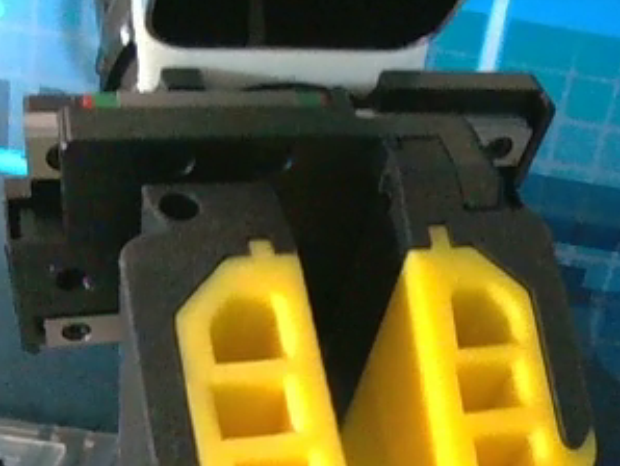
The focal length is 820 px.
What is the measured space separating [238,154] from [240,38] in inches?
0.77

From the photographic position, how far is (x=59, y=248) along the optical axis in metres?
0.141

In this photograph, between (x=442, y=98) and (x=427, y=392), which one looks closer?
(x=427, y=392)

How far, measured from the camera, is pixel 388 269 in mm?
137

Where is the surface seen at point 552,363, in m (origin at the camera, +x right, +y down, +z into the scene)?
(0.038, 0.020, 0.125)

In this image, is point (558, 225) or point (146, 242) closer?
point (146, 242)

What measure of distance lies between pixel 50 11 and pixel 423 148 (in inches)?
21.45

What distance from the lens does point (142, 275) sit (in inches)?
4.48

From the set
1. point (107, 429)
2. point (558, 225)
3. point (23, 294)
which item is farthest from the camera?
point (107, 429)

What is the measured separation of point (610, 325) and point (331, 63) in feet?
1.983

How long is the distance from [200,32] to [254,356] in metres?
0.047

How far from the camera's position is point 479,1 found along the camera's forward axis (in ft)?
2.041

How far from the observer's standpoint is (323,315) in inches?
6.48

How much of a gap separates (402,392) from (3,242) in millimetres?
606

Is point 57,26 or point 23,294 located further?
point 57,26

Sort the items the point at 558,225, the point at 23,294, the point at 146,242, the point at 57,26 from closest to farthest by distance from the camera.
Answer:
the point at 146,242 < the point at 23,294 < the point at 57,26 < the point at 558,225

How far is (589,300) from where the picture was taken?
0.682 metres

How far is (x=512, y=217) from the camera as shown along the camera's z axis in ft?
0.446

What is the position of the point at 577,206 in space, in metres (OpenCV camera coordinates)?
(0.217, -0.020, 0.662)

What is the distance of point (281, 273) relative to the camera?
0.390 ft

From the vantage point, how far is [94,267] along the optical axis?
5.64 inches

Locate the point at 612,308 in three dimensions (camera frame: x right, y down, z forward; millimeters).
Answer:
(257, 65, 683)

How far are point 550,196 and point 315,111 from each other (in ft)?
1.824
